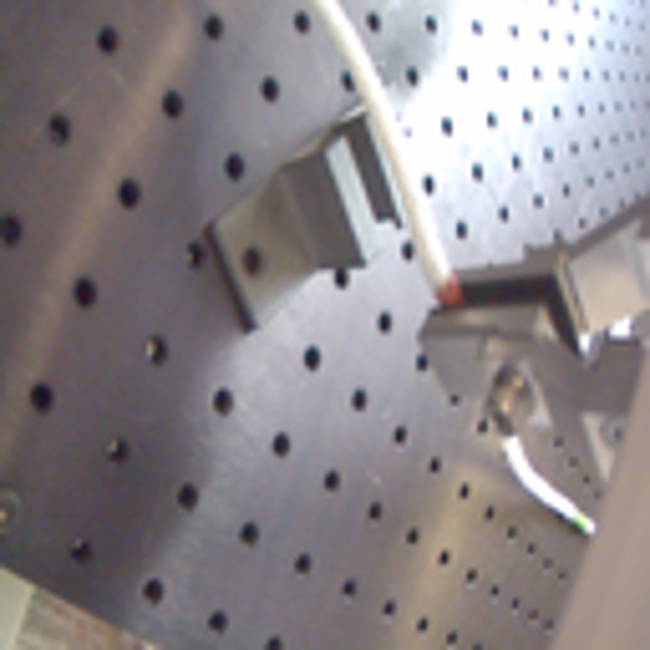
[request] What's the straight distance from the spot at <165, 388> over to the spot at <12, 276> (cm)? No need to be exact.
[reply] 5
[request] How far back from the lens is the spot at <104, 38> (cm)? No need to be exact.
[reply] 14
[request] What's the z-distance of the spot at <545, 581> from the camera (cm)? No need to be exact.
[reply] 29
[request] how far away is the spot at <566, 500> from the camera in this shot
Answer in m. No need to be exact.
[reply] 0.30
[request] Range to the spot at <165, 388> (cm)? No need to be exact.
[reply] 15
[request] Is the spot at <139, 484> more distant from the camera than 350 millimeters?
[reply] no
